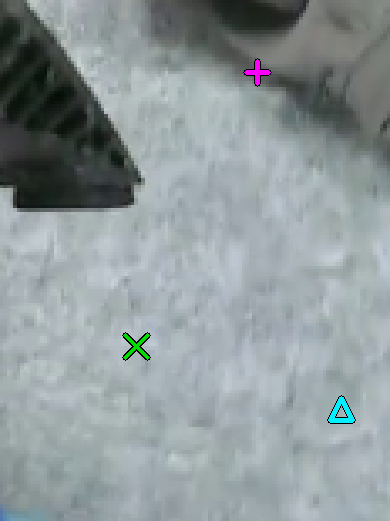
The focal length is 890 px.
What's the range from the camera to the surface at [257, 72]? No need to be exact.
230 mm
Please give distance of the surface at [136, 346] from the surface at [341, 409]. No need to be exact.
58 mm
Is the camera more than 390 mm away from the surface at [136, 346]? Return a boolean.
False
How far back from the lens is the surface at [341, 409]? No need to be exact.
221 mm
